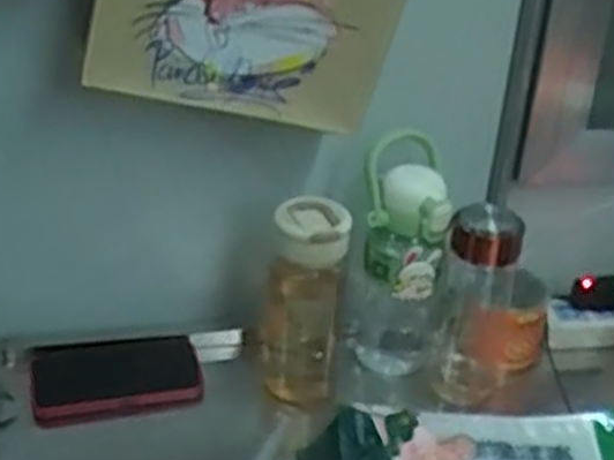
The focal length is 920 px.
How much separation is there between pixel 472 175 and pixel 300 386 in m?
0.287

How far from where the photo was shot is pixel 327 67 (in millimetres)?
820

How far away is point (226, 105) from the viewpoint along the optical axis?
2.692 ft

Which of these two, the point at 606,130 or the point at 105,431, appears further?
the point at 606,130

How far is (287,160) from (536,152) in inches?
10.25

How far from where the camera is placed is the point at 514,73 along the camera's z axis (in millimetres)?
926

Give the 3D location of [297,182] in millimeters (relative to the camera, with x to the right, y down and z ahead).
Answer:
(-10, -49, 955)

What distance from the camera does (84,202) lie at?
1051 mm

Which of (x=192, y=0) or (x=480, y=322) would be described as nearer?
(x=192, y=0)

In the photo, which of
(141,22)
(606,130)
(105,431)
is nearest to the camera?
(141,22)

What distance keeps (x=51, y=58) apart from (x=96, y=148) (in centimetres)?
10.6

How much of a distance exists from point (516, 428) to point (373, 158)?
0.279 metres

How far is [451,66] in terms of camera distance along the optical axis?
2.911ft

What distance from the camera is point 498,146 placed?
0.964 meters

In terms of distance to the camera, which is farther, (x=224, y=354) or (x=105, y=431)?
(x=224, y=354)

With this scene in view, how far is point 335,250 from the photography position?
82.6cm

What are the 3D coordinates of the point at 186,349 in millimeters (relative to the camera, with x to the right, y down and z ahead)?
(-125, 124, 955)

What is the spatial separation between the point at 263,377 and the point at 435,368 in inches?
6.97

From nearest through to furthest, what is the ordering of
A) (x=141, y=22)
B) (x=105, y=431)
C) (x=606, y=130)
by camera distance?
(x=141, y=22) < (x=105, y=431) < (x=606, y=130)

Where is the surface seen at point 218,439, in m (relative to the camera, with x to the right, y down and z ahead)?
(-0.086, 0.203, 0.895)

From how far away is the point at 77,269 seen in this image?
1.147 meters

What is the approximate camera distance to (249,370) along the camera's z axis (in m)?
0.949

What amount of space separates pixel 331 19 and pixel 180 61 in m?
0.136
